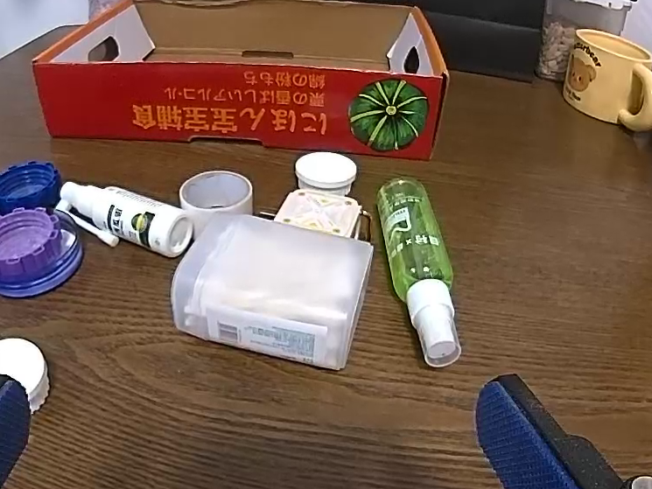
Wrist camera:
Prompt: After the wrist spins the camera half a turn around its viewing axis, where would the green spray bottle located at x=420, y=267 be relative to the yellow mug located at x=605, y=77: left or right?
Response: right

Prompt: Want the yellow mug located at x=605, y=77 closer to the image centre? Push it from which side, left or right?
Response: right

